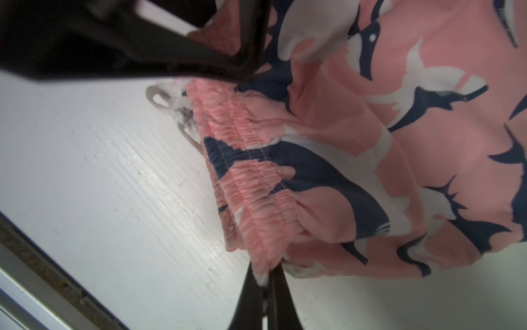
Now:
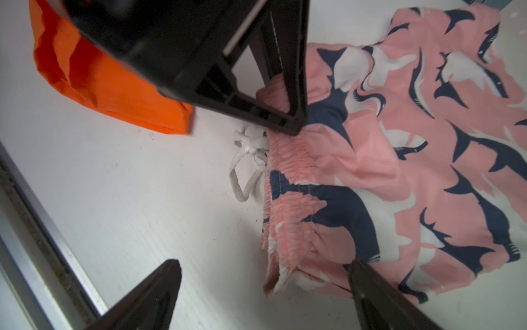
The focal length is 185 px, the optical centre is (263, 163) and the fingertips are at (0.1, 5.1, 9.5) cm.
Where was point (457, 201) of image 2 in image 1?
[497, 170]
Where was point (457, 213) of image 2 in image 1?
[489, 184]
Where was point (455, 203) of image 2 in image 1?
[493, 173]
